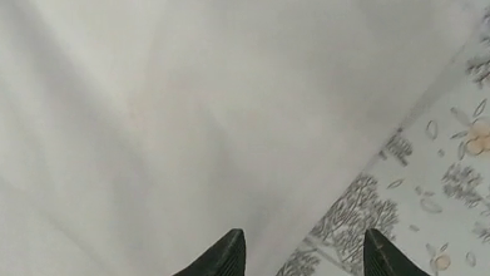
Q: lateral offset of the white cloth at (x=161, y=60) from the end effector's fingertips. 6.8 centimetres left or so.
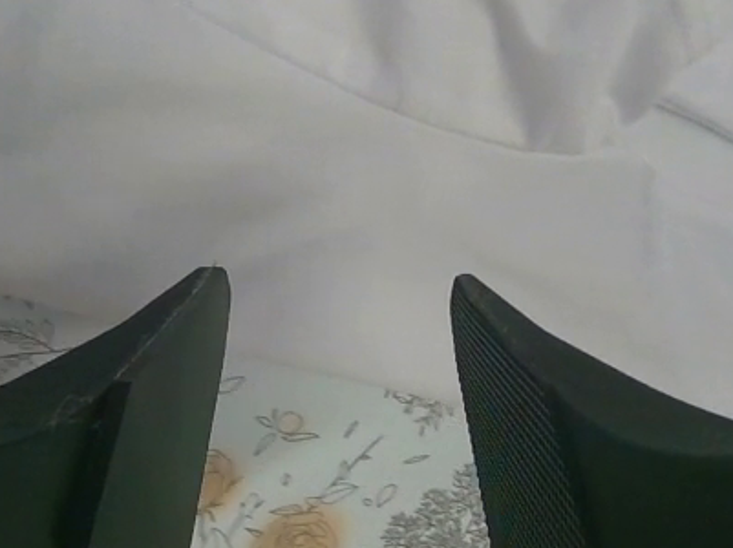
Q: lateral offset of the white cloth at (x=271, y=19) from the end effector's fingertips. 1.8 centimetres left or so.
